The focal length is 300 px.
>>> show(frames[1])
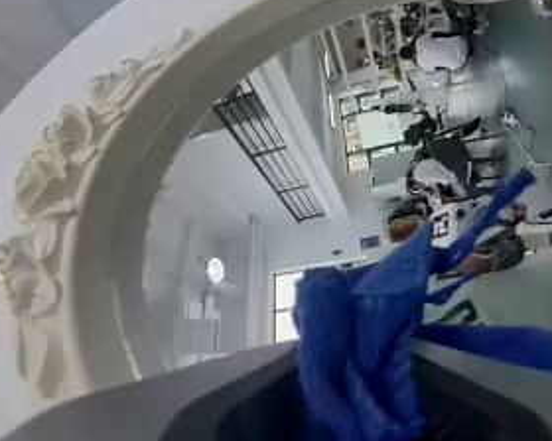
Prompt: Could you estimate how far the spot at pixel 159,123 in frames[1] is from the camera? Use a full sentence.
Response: The photo places the spot at pixel 159,123 in frames[1] at a depth of 24.0 cm.

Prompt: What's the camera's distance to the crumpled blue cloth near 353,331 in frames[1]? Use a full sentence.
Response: Measured from the camera, the crumpled blue cloth near 353,331 in frames[1] is 9.2 cm away.

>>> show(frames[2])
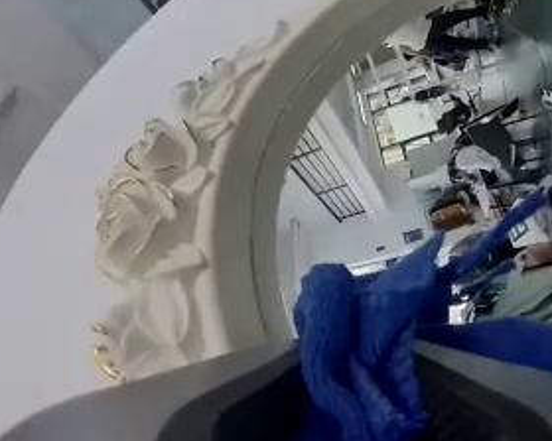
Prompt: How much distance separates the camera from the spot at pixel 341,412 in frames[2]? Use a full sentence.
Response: The distance from the camera to the spot at pixel 341,412 in frames[2] is 8.2 cm.

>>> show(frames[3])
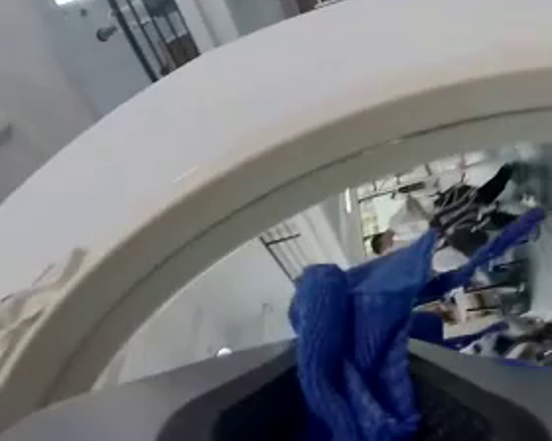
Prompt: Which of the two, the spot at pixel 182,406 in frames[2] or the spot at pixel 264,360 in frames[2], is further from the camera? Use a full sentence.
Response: Seen from the camera, of the spot at pixel 182,406 in frames[2] and the spot at pixel 264,360 in frames[2] the further one is the spot at pixel 264,360 in frames[2].

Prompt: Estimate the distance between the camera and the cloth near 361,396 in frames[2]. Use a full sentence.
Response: The camera is separated from the cloth near 361,396 in frames[2] by 8.3 cm.

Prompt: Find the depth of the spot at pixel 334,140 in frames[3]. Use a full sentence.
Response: The spot at pixel 334,140 in frames[3] lies at roughly 19.5 cm from the camera.

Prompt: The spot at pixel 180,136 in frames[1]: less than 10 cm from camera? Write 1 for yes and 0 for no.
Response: 0

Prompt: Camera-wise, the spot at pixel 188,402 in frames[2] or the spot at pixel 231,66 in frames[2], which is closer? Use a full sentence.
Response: Between the spot at pixel 188,402 in frames[2] and the spot at pixel 231,66 in frames[2], the one that comes first in depth is the spot at pixel 188,402 in frames[2].

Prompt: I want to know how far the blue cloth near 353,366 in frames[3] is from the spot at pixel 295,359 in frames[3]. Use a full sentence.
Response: distance from the blue cloth near 353,366 in frames[3] to the spot at pixel 295,359 in frames[3] is roughly 1.9 cm

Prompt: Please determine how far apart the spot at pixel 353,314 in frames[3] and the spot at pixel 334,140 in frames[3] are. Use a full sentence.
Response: The estimated distance from the spot at pixel 334,140 in frames[3] to the spot at pixel 353,314 in frames[3] is 13.4 cm.

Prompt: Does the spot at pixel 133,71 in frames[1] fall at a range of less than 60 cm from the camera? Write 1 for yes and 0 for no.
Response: 1

